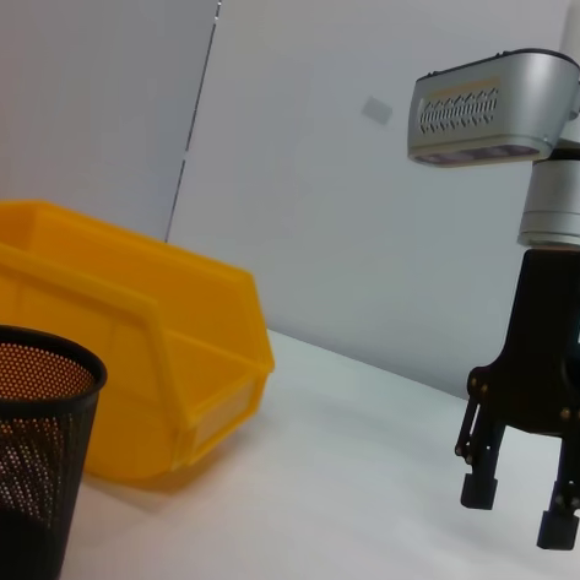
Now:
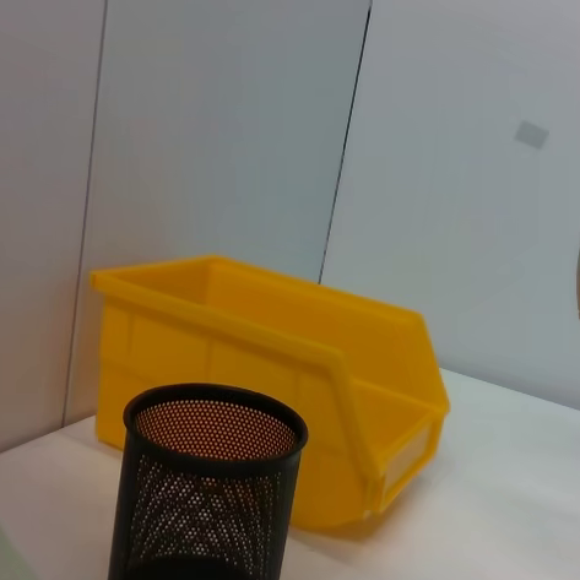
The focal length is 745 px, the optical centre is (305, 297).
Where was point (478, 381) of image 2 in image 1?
[313, 348]
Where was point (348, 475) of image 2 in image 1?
[160, 426]
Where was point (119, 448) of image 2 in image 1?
out of view
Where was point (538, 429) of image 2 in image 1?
[363, 394]
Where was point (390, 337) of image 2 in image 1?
[219, 295]
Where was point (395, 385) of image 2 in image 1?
[222, 343]
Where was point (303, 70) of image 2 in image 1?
[152, 17]
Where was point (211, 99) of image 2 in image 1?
[44, 33]
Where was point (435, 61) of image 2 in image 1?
[290, 27]
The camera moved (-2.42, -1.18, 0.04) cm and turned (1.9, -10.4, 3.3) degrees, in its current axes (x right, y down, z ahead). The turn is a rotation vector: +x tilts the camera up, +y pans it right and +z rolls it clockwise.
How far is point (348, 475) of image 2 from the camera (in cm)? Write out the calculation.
Same point in image 1: (160, 426)
Lens distortion: small
With the camera's turn undone = (160, 426) rotated by (-1.9, 10.4, -3.3) degrees = (305, 453)
Shift in x = 305 - 348 = -43 px
Pixels from centre = 305 - 305 = 0 px
Depth = (focal length * move right - pixels from centre * move ahead) / shift = (745 * (-2.42) - 0 * 0.04) / (-43) = (-1802.9 - 0) / (-43) = -1802.9 / (-43) = 41.9 cm
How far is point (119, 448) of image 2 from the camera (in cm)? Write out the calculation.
Same point in image 1: out of view, so can't triangulate
Depth: about 51.3 cm
